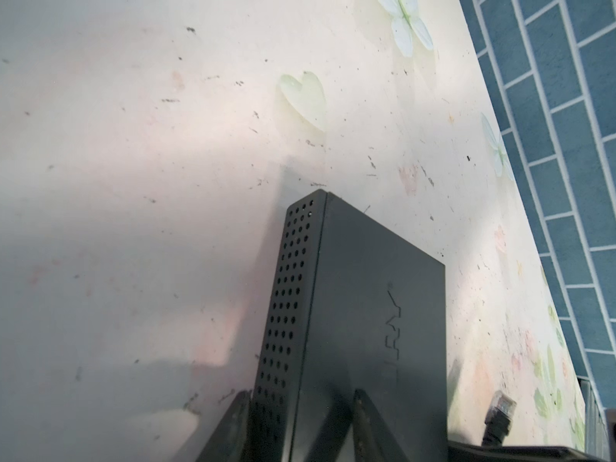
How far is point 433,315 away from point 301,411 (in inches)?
3.73

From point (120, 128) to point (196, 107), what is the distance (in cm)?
2.9

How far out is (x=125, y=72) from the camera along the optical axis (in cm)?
9.3

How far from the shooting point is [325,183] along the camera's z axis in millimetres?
145

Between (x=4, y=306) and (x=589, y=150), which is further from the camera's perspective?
(x=589, y=150)

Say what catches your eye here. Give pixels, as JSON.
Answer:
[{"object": "plug", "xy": [501, 412]}]

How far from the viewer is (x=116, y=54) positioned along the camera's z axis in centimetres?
9.3

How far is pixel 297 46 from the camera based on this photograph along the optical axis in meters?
0.154

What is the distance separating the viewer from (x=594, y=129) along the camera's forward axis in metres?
0.396

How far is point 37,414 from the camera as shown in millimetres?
61

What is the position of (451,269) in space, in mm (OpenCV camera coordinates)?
(122, 32, 222)

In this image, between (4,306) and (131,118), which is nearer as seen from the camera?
(4,306)

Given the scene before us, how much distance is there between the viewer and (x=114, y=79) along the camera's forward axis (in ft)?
0.296

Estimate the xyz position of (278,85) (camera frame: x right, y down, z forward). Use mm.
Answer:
(-15, -69, 138)

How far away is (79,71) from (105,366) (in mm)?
87

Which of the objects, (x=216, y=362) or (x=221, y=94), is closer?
(x=216, y=362)

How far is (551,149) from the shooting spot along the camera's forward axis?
0.431 meters

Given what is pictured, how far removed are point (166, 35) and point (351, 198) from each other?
0.110 m
